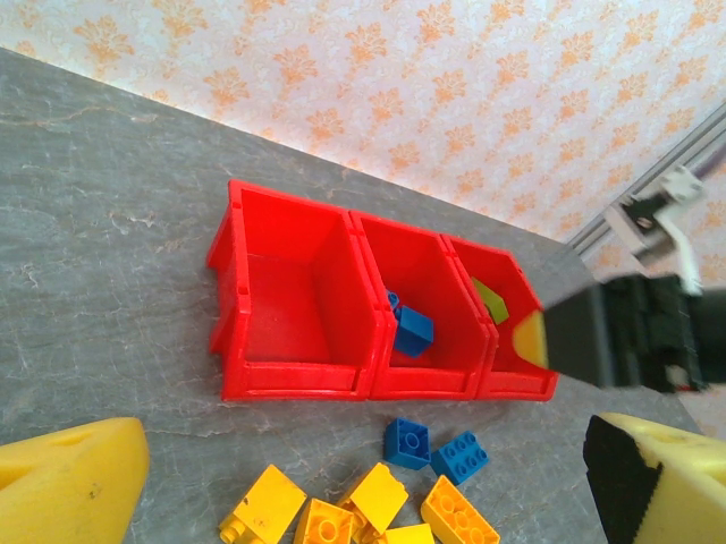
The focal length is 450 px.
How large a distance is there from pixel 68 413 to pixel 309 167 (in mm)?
428

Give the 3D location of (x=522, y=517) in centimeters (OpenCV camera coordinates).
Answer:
(15.0, 22.2, 40.1)

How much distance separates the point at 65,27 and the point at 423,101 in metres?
0.45

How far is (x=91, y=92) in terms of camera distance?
19.44 inches

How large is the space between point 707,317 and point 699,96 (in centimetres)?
70.7

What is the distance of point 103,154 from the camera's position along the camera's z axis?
0.44 metres

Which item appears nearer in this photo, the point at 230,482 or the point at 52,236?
the point at 230,482

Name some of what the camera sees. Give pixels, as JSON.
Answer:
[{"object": "lime green brick", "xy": [490, 300]}]

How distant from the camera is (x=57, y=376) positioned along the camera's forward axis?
0.29m

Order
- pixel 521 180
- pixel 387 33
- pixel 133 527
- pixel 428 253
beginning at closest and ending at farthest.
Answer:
1. pixel 133 527
2. pixel 428 253
3. pixel 387 33
4. pixel 521 180

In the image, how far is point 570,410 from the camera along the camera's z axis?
0.54 metres

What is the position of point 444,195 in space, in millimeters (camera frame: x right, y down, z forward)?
(155, -139, 794)

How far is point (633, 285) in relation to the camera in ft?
0.80

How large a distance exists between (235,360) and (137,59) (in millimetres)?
429

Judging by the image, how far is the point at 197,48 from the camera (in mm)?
535

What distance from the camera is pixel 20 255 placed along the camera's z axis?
33.0 cm

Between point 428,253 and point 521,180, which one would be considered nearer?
point 428,253

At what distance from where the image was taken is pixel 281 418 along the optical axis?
34.9cm
